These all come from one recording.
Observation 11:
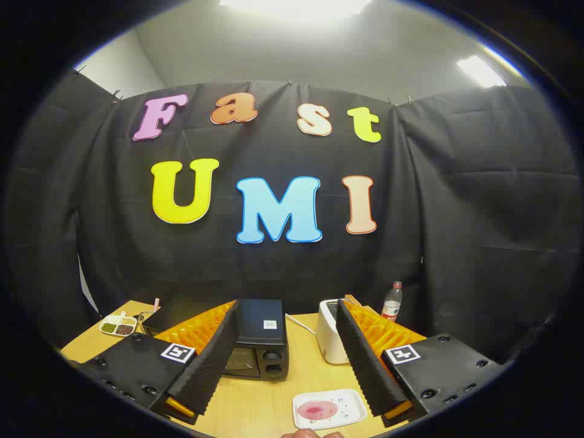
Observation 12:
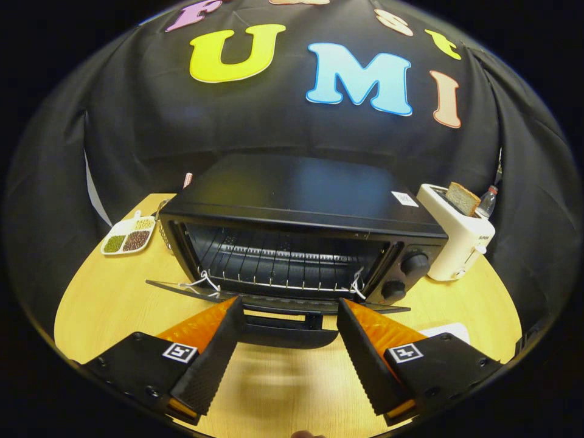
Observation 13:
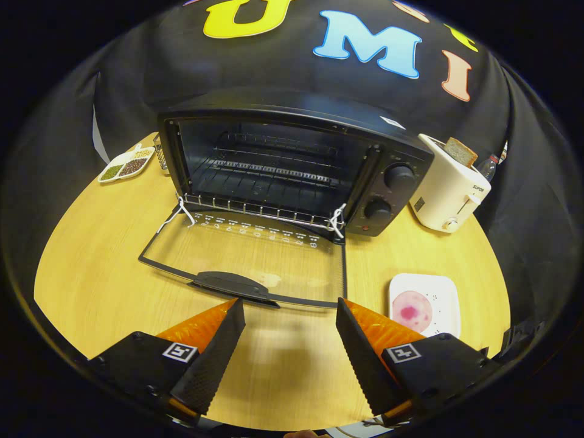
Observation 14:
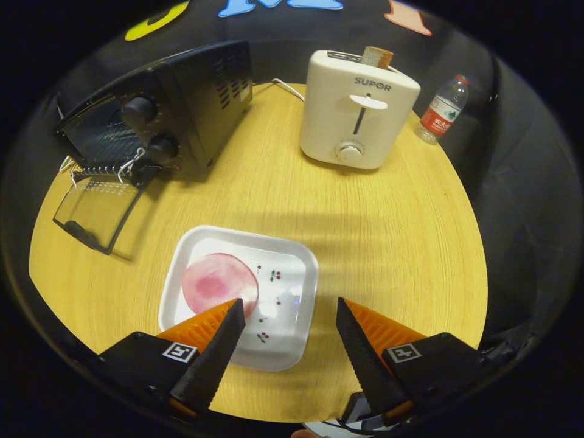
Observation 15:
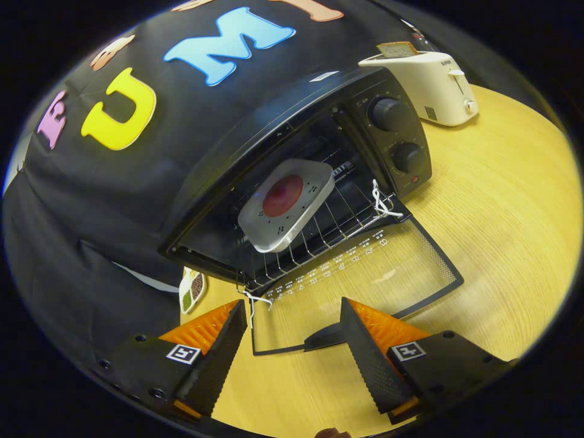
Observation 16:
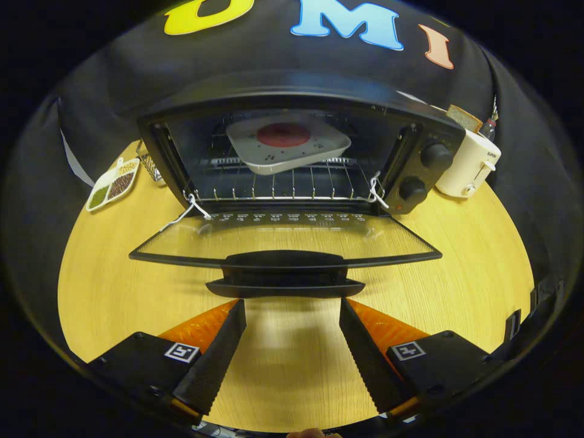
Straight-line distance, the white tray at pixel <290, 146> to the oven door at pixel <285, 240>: 139 mm.
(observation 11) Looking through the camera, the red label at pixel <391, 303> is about 582 mm away.
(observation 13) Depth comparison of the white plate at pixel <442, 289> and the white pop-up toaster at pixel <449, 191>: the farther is the white pop-up toaster.
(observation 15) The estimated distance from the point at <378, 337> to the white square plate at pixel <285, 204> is 226 mm.
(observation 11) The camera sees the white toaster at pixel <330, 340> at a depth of 400 mm.
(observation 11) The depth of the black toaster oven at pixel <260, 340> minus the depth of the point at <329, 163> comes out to -533 mm.
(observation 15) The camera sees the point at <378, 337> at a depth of 79 mm.
